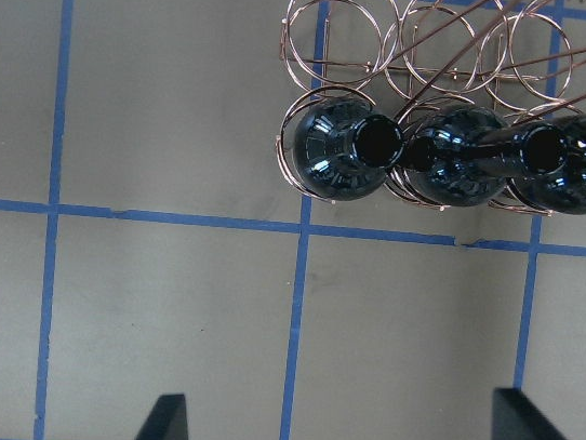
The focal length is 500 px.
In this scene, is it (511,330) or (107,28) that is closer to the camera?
(107,28)

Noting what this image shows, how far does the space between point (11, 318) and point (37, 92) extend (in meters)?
0.222

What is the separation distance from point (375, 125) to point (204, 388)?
1.207 ft

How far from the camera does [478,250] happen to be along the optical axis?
1.676ft

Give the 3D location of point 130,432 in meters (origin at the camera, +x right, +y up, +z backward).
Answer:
(-0.164, -0.215, -0.509)

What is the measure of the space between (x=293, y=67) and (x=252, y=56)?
0.135 feet

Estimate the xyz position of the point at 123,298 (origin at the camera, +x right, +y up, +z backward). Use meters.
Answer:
(-0.167, -0.078, -0.499)

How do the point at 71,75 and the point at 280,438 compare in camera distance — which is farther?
the point at 280,438

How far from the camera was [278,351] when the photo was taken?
510 mm

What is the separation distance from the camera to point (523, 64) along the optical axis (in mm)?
493

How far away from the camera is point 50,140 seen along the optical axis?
0.485 m

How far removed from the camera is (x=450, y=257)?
51.0 centimetres

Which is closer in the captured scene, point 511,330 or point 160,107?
point 160,107

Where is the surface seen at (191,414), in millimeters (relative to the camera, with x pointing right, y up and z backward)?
(-102, -198, -511)

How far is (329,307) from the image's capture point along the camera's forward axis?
50.9cm

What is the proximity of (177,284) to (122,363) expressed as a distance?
9.7 cm

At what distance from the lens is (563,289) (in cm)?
51.8

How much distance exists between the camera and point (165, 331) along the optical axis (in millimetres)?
503

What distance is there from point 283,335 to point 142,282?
15.1 cm

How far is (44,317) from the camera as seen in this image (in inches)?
19.57

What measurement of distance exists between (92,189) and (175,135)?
9.6 centimetres
